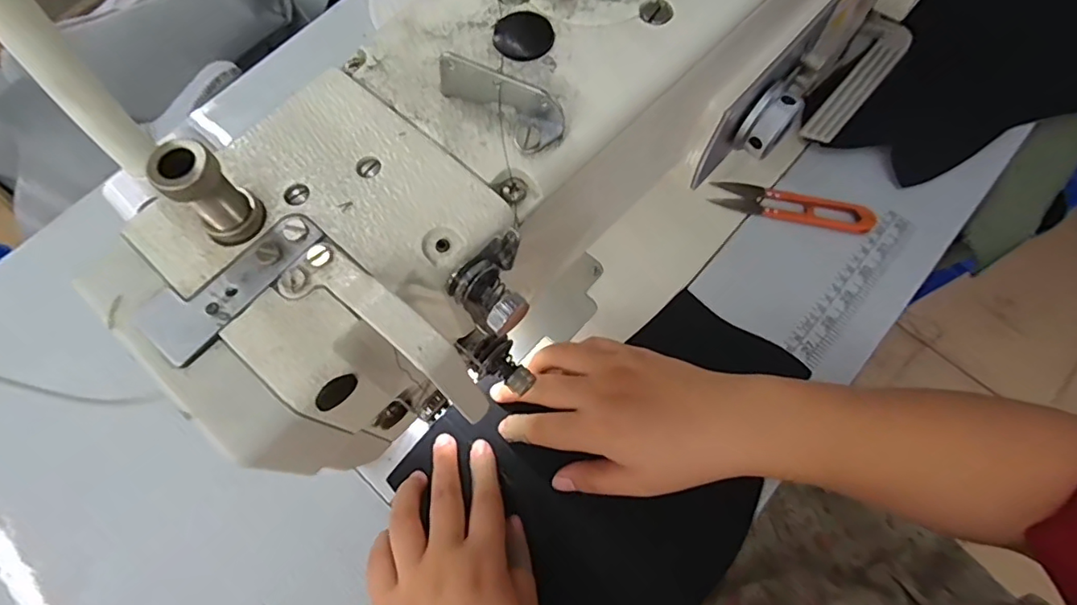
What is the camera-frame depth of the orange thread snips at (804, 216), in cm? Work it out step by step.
Edge pixels: (710, 184), (875, 215)
Real span parallel to the image plane ≈ 12.7 cm
Apparent span = √((875 - 710)² + (215 - 184)²) = 168 px
Focal length ≈ 550 px
Distance from the camera = focal length × real span / apparent span = 550 × 12.7 / 168 = 41.6 cm
